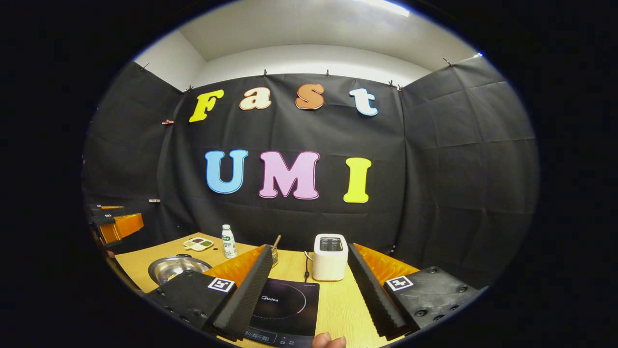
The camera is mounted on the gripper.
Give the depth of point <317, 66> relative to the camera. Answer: Estimated at 115.6 centimeters.
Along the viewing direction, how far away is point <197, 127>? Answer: I'd estimate 98.2 centimeters.
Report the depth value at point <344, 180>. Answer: Approximately 97.3 centimeters.
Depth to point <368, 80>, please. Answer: Somewhere near 107.8 centimeters.
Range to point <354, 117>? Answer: It's 102.1 centimeters away.
